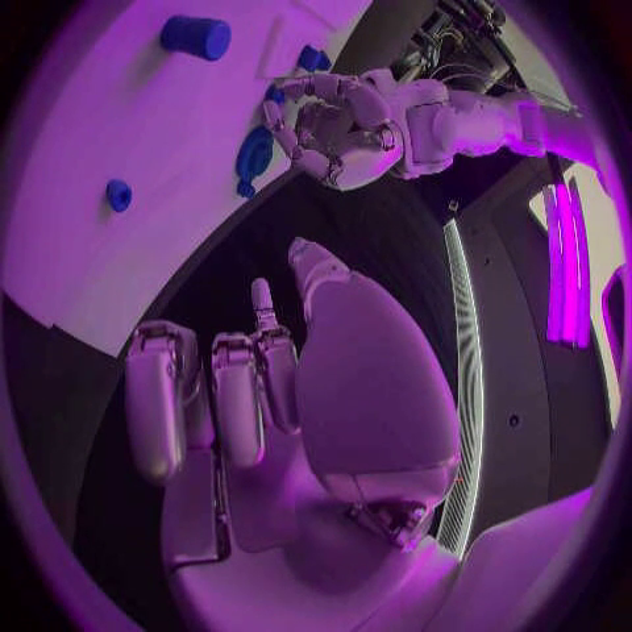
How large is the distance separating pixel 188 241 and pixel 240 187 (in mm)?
89

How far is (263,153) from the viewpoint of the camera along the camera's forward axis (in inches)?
7.15

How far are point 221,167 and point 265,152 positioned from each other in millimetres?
61

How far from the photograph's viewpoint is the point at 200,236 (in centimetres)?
19.5

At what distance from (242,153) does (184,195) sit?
7.8 cm

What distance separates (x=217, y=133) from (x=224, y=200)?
0.089m

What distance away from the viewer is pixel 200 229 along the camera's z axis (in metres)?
0.186

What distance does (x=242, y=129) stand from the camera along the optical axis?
0.140 meters

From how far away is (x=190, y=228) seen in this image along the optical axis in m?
0.165

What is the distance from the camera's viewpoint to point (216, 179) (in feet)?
0.519

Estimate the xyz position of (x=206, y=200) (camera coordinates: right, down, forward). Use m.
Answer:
(-0.120, -0.105, 0.164)

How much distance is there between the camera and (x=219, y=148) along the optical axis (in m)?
0.130

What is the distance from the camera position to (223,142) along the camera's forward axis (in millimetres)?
130

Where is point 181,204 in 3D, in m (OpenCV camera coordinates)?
(-0.126, -0.086, 0.131)

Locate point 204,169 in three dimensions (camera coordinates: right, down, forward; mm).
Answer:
(-104, -115, 132)

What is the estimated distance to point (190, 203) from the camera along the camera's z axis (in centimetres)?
14.2
